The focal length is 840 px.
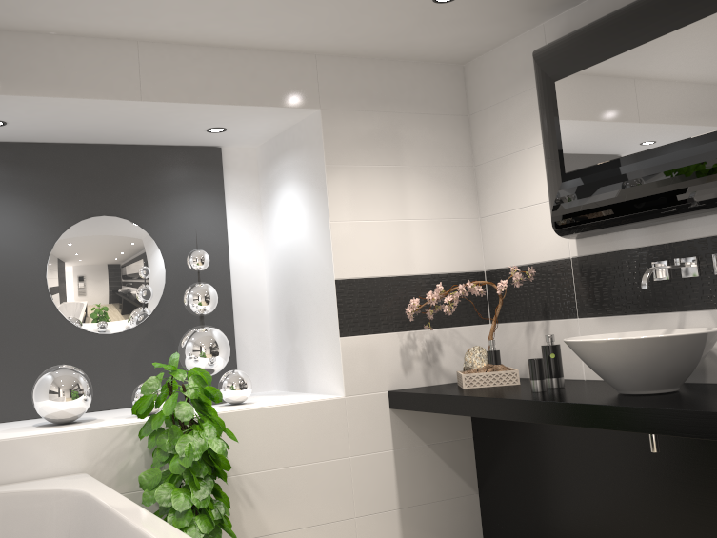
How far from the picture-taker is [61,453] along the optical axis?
339 cm

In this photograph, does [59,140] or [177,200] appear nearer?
[59,140]

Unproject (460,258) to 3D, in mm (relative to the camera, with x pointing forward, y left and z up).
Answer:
(4433, -529, 56)

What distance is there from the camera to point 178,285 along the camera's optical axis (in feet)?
14.9

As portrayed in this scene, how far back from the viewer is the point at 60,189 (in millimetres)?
4274

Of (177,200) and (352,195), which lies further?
(177,200)

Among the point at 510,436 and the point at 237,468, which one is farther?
the point at 510,436

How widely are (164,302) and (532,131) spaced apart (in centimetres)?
210

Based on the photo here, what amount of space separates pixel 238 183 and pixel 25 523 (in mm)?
2280

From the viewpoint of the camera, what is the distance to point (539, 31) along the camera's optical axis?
405cm

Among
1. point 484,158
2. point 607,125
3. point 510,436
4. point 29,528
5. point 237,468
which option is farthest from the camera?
point 484,158

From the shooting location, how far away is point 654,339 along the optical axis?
9.62 ft

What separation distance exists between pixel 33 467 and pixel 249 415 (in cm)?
94

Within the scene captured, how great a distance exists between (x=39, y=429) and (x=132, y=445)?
0.41 meters

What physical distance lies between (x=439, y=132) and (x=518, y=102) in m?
0.46

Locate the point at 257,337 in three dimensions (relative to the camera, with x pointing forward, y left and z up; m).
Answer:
(4.75, 0.57, -0.39)

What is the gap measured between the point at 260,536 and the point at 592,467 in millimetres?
1465

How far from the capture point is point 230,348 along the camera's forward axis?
4641mm

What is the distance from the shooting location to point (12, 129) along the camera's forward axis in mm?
3942

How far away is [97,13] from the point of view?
3364mm

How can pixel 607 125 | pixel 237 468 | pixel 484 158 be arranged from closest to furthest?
1. pixel 607 125
2. pixel 237 468
3. pixel 484 158

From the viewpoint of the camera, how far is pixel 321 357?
4231 mm

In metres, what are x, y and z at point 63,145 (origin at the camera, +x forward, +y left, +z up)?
(4.30, 1.54, 0.64)
